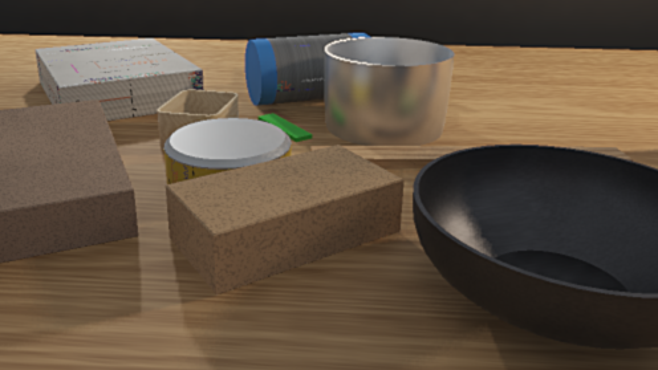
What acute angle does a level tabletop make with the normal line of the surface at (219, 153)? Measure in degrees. ~89°
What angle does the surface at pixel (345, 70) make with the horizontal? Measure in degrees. ~90°
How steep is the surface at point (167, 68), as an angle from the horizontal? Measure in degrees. ~2°
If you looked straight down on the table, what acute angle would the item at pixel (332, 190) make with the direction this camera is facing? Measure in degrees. ~54°
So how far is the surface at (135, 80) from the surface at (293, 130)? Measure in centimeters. ~15.2cm
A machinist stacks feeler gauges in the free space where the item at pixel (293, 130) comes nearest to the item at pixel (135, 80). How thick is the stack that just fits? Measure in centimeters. ~6.6cm
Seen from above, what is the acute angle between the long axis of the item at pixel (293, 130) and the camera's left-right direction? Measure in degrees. ~54°
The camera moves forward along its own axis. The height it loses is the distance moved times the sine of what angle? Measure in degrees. ~26°
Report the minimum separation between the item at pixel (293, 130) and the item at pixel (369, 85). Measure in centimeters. ~2.0cm
